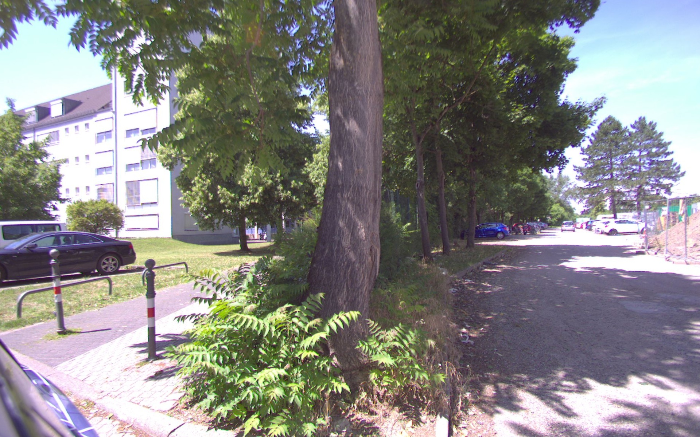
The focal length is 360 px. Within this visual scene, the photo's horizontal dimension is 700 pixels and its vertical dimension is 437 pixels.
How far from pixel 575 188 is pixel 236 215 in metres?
64.0

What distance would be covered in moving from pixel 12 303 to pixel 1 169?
18886 millimetres

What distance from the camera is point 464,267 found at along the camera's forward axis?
9711mm

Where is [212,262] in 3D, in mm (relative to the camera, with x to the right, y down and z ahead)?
(-5167, 1715, 14191)

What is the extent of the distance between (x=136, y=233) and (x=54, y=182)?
9396 mm

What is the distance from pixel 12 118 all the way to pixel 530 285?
27.7m

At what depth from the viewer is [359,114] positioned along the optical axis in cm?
291

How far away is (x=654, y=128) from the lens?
5320cm

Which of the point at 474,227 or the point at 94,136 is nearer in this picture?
the point at 474,227

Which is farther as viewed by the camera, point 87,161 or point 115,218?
point 87,161

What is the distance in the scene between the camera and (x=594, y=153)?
5676cm

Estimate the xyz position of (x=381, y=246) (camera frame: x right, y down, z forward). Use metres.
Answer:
(0.30, 0.23, 2.99)

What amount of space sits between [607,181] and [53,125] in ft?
236

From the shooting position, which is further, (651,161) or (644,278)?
(651,161)

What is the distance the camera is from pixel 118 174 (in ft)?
112

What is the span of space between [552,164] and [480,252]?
5.48 meters

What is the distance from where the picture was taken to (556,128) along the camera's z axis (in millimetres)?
15095

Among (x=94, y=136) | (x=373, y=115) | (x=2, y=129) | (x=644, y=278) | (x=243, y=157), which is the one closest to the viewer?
(x=373, y=115)

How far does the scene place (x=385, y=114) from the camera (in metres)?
3.06

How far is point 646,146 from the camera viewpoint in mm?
52104

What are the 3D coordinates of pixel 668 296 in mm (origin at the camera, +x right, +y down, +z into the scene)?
(5744, 1376, 6455)

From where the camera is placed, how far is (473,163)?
1531 centimetres

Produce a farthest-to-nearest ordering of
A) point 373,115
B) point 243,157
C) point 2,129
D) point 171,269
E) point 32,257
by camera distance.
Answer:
point 2,129 > point 171,269 > point 32,257 > point 243,157 > point 373,115
